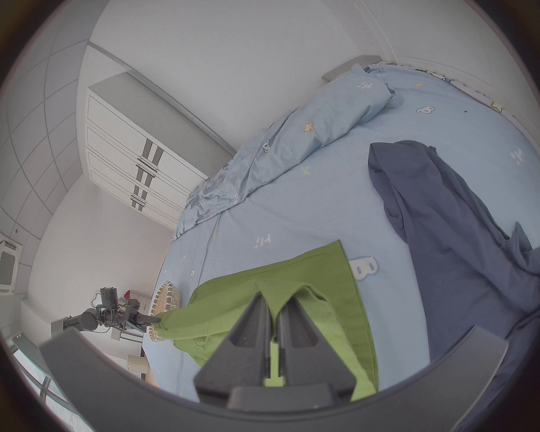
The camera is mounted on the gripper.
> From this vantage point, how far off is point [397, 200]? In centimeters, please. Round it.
17
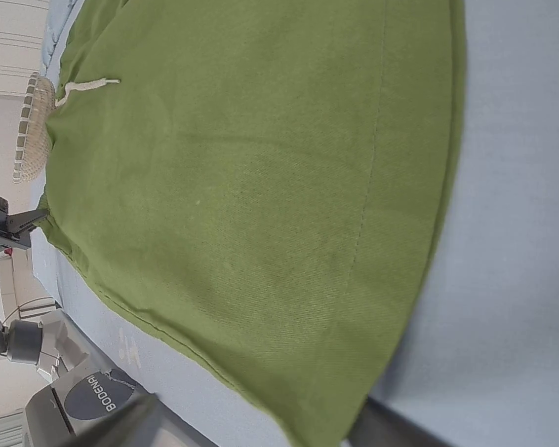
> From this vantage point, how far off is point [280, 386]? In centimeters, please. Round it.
9
